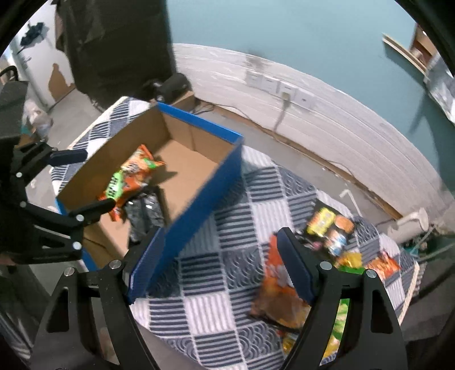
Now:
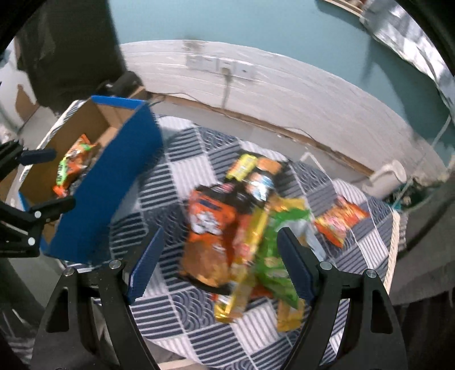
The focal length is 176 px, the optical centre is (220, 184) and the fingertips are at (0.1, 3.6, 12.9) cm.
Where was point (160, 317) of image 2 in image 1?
[224, 349]
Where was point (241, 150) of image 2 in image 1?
[317, 200]
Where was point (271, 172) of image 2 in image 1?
[346, 231]
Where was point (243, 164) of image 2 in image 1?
[323, 218]
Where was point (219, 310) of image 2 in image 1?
[286, 345]
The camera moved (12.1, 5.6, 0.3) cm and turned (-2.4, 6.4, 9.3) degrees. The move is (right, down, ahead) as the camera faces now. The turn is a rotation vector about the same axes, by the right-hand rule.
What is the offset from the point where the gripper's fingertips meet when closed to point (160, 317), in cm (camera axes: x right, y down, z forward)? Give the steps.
Same point in image 1: (224, 349)
Lens distortion: too large to triangulate
Estimated depth: about 20.7 cm
Right of the camera: about -9.5 cm
Down from the camera: about 21.0 cm
From the fingertips = (right, down, depth) - fingertips = (-9.5, 21.0, 20.7) - (0.1, 3.6, 12.9) = (-9.6, 17.4, 7.8) cm
Between the fingers? no
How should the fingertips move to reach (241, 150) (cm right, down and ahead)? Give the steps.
Same point in image 1: (317, 200)
Lens distortion: too large to triangulate
Estimated depth: about 32.2 cm
Right of the camera: about 4.0 cm
Down from the camera: about -6.3 cm
From the fingertips = (right, down, depth) - fingertips = (4.0, -6.3, 32.2) - (0.1, 3.6, 12.9) = (3.9, -9.9, 19.3) cm
Between the fingers? no
